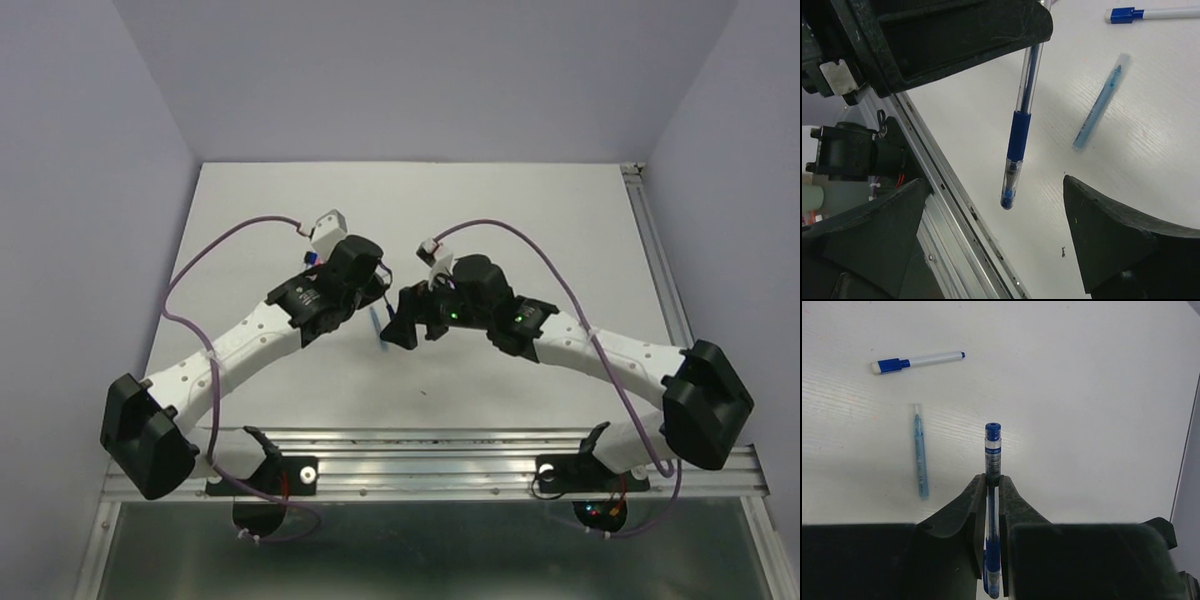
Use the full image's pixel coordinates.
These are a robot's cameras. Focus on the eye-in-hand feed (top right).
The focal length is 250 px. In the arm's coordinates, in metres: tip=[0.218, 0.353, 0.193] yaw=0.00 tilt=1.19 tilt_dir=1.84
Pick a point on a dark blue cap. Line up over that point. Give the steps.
Dark blue cap: pixel (1122, 13)
Spot straight below the gripper: (1002, 184)
Offset right in the image ≈ 0.075 m
Offset up in the image ≈ 0.192 m
Image right, in the arm's axes = (cos(yaw), sin(yaw)) = (cos(0.00), sin(0.00)) = (1.000, 0.000)
Image up, in the arm's axes = (-sin(yaw), cos(yaw)) = (0.000, 1.000)
Move = offset right × image right + offset up × image up = 0.075 × (1.000, 0.000) + 0.192 × (0.000, 1.000) = (0.075, 0.192) m
Target = tip + move = (0.218, 0.353) + (0.075, 0.192) = (0.293, 0.545) m
Distance to move = √(0.075² + 0.192²) = 0.206 m
Lined up already (within 0.02 m)? 0.206 ≥ 0.02, so no
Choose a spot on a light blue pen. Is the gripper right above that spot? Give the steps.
Light blue pen: pixel (1100, 103)
Spot straight below the gripper: (1002, 184)
Offset right in the image ≈ 0.040 m
Offset up in the image ≈ 0.100 m
Image right, in the arm's axes = (cos(yaw), sin(yaw)) = (cos(0.00), sin(0.00)) = (1.000, 0.000)
Image up, in the arm's axes = (-sin(yaw), cos(yaw)) = (0.000, 1.000)
Move = offset right × image right + offset up × image up = 0.040 × (1.000, 0.000) + 0.100 × (0.000, 1.000) = (0.040, 0.100) m
Target = tip + move = (0.218, 0.353) + (0.040, 0.100) = (0.258, 0.453) m
Distance to move = √(0.040² + 0.100²) = 0.108 m
Lined up (within 0.02 m)? 0.108 ≥ 0.02, so no
